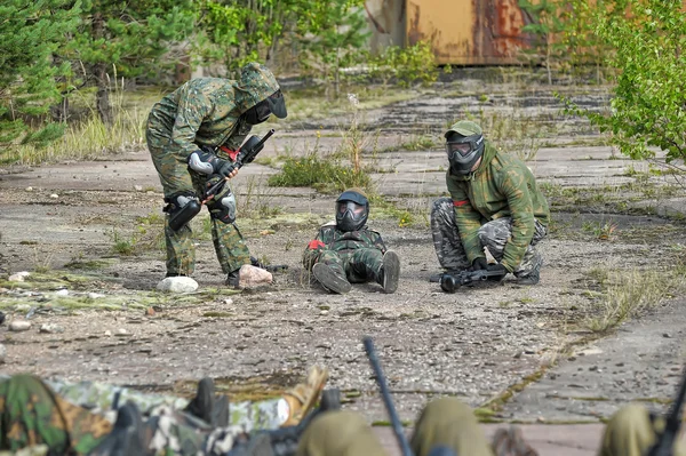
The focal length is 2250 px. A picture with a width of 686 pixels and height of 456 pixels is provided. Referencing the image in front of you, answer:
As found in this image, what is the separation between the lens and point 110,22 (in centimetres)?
2869

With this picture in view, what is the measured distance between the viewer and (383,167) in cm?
2702

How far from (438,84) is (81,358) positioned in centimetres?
3314

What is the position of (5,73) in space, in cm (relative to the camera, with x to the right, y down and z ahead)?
(-340, -155, 2261)

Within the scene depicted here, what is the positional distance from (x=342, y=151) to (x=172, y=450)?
64.9 feet

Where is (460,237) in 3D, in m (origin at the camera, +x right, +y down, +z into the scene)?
(0.84, 0.07, 16.12)

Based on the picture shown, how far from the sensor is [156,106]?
16062 mm

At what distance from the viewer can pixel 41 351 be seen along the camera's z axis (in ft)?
39.6

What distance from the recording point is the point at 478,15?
148ft

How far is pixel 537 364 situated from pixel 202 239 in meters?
8.52

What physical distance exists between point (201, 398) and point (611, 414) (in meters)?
2.62

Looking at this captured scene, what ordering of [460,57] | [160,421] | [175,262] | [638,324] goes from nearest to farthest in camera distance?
[160,421] → [638,324] → [175,262] → [460,57]

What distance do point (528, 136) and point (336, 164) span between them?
5.87m

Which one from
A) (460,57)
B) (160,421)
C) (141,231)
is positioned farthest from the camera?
(460,57)

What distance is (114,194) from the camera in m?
24.0

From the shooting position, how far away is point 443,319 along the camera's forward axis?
13.6 metres

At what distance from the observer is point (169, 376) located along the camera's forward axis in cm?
1112

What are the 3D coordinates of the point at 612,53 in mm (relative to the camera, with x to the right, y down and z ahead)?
(4879, -3170, 40719)

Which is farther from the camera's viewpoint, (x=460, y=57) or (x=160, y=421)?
(x=460, y=57)

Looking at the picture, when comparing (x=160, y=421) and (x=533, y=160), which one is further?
(x=533, y=160)

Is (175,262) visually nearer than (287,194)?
Yes

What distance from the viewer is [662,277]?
15211mm

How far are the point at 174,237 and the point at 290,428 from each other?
820cm
